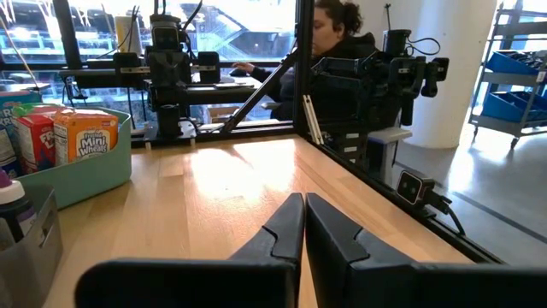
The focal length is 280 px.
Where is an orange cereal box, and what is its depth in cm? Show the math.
Location: (84, 127)
Edges: (85, 109), (85, 158)
Size in the image = 158 - 109 = 49 px
Actual size ≈ 7.7 cm
Distance = focal length × actual size / size in the image = 280 × 7.7 / 49 = 44.0 cm
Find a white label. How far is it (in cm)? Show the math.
Location: (60, 129)
Edges: (60, 125), (61, 164)
Size in the image = √((61 - 60)² + (164 - 125)²) = 39 px
Actual size ≈ 6.1 cm
Distance = focal length × actual size / size in the image = 280 × 6.1 / 39 = 43.8 cm
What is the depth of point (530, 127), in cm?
336.7
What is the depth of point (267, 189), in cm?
50.2
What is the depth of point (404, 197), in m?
0.447
